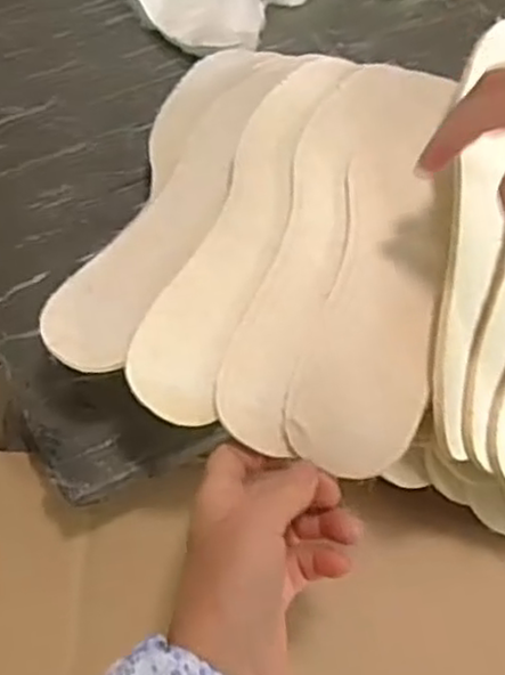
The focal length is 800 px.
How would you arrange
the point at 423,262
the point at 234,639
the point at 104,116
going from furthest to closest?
1. the point at 104,116
2. the point at 423,262
3. the point at 234,639

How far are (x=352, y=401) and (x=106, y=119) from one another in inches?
12.57

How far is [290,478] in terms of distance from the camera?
1.225 ft

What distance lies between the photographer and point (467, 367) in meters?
0.41

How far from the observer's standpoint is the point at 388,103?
503mm

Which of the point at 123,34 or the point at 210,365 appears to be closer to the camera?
the point at 210,365

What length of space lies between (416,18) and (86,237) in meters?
0.34

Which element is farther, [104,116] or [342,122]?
[104,116]

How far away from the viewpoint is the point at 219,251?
0.43 metres

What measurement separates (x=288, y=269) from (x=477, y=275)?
3.95 inches

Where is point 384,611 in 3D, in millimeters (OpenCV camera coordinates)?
(82, 170, 495)

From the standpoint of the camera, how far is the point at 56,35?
639 millimetres

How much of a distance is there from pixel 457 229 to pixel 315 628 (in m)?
0.26

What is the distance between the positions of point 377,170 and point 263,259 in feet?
0.32

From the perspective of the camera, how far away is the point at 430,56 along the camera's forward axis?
63.3cm

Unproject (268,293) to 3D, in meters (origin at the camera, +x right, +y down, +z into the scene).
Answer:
(0.008, -0.023, 0.419)

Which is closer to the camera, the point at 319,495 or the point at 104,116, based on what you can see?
the point at 319,495

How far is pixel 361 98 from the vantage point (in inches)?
19.86

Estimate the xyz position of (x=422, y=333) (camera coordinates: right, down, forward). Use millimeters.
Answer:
(86, -2, 406)

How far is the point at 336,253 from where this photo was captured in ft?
1.44

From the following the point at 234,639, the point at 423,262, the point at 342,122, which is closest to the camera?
the point at 234,639

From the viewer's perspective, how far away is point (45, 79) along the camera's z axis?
61.1 centimetres

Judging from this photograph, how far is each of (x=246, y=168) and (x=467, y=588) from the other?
28.5cm
